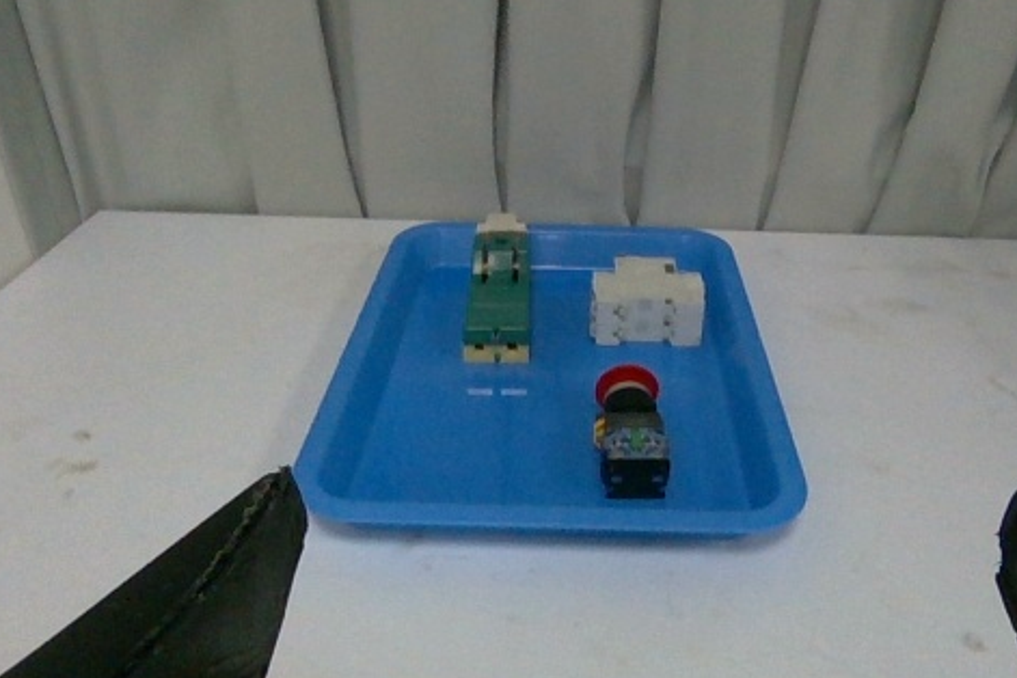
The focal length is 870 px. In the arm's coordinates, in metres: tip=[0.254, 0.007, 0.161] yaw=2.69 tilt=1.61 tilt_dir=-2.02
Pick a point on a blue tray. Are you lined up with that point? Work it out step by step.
Blue tray: at (432, 458)
Where the gripper would land if lowered vertically: below the image
Offset right in the image ≈ -0.075 m
Offset up in the image ≈ 0.316 m
Image right, in the arm's axes = (cos(yaw), sin(yaw)) = (cos(2.69), sin(2.69)) = (-0.900, 0.436)
Image up, in the arm's axes = (-sin(yaw), cos(yaw)) = (-0.436, -0.900)
Move = offset right * image right + offset up * image up = -0.075 * (-0.900, 0.436) + 0.316 * (-0.436, -0.900) = (-0.070, -0.317) m
Target = tip + move = (0.254, 0.007) + (-0.070, -0.317) = (0.184, -0.310) m
Distance to move = sqrt((-0.070)^2 + (-0.317)^2) = 0.325 m
Lined up (within 0.02 m)? 0.325 >= 0.02, so no
